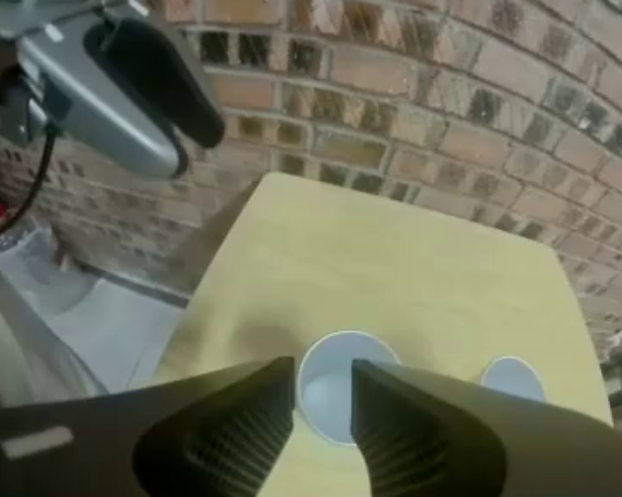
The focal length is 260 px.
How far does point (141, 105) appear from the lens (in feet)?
0.341

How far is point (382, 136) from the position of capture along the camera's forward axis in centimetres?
36.3

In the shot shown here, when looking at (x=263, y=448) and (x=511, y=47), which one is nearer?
(x=263, y=448)

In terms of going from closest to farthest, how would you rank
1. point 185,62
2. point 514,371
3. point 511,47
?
point 185,62 → point 514,371 → point 511,47

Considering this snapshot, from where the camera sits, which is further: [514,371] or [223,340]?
[223,340]

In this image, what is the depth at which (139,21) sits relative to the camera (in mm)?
106

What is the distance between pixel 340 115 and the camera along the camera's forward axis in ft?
1.157

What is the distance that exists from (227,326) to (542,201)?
550mm

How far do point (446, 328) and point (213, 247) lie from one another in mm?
576

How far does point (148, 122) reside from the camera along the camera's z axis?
10.5cm

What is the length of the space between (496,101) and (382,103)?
0.163m

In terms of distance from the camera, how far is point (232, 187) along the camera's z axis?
499mm

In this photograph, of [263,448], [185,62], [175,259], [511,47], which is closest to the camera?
[263,448]

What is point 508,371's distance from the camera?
0.187 m

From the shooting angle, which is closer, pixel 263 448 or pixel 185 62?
pixel 263 448

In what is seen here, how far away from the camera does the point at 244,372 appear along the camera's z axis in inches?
3.62

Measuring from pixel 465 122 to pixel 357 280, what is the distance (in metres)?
0.276

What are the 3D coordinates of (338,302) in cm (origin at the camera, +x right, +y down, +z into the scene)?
(3.2, 6.5, 30.4)

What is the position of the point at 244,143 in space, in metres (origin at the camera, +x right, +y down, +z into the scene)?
(-0.116, -0.180, 0.419)

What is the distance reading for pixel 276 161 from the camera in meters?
0.435

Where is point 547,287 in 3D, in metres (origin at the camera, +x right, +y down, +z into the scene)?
(0.413, 0.074, 0.354)

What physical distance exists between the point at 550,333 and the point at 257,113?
0.569 meters

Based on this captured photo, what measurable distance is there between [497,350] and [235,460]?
341 mm
